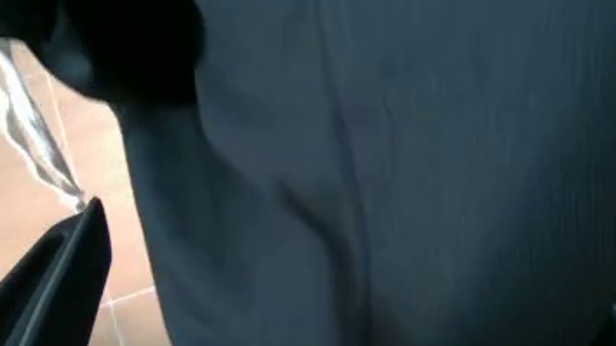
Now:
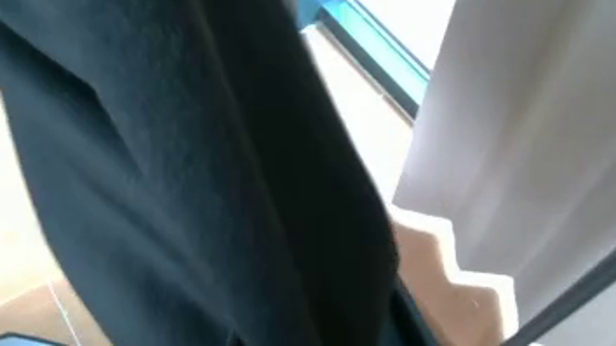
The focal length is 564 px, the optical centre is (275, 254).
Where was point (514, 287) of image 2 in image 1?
out of view
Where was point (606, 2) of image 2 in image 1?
out of view
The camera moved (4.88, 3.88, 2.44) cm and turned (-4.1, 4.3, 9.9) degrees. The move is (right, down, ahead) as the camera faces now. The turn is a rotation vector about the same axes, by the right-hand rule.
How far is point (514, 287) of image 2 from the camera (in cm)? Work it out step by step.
In image 1: out of view, so can't triangulate
Depth: about 116.4 cm
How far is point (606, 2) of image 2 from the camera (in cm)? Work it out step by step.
In image 1: out of view, so can't triangulate
Depth: about 63.8 cm
